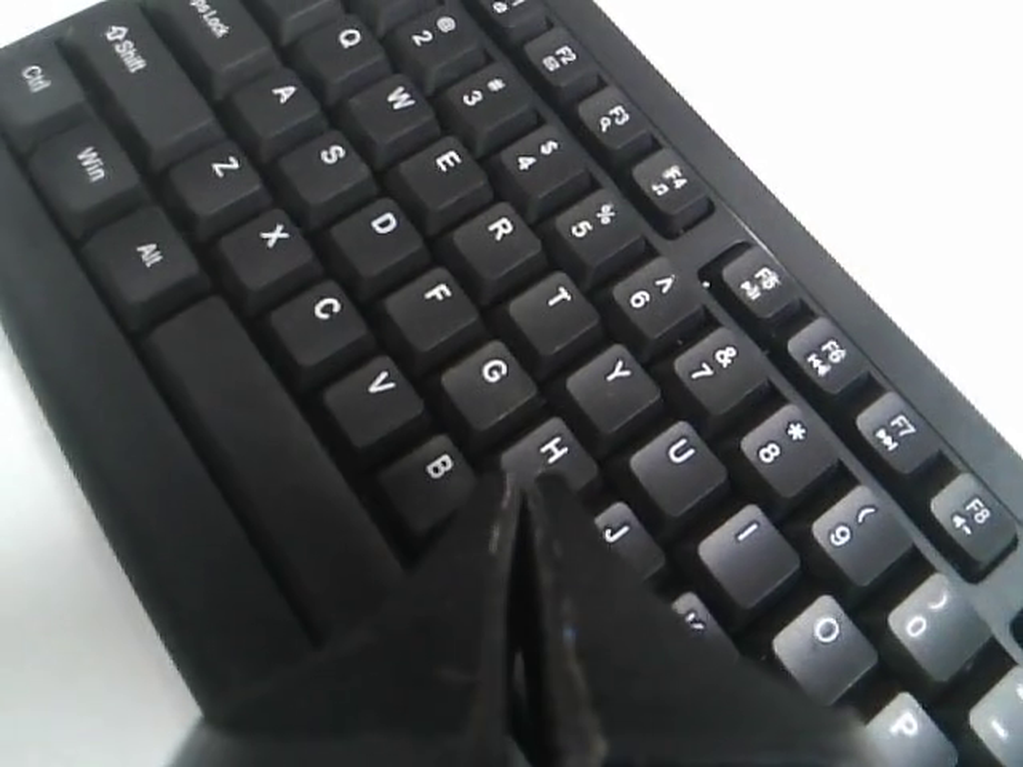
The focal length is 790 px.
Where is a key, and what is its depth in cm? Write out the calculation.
Position in the image: (147, 272)
Edges: (117, 224), (172, 313)
Apparent size = sqrt((172 - 117)**2 + (313 - 224)**2) = 105 px
Physical size ~ 2.1 cm
Depth = focal length * physical size / apparent size = 790 * 2.1 / 105 = 15.8 cm
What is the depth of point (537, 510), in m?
0.101
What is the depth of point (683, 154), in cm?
17.1
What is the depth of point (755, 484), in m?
0.145
